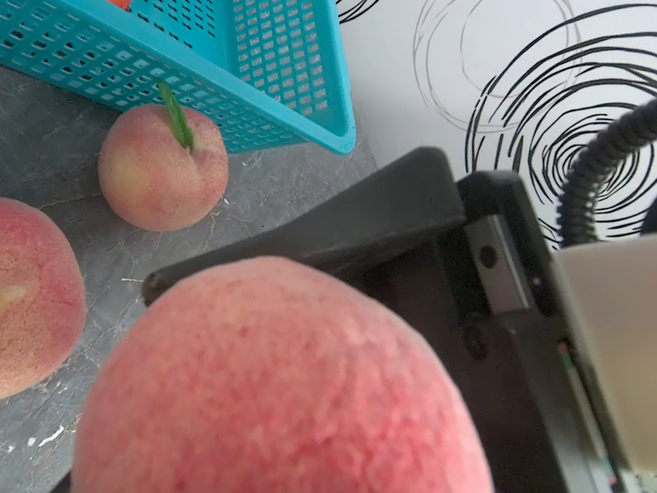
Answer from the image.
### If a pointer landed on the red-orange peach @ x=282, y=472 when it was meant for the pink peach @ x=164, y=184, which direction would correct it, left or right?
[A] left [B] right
[A]

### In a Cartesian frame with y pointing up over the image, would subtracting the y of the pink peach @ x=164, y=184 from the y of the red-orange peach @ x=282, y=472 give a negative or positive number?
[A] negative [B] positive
[A]

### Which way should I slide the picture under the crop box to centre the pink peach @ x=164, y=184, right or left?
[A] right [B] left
[A]

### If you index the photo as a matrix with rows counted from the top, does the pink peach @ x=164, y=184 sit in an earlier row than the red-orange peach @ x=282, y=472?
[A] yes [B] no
[A]

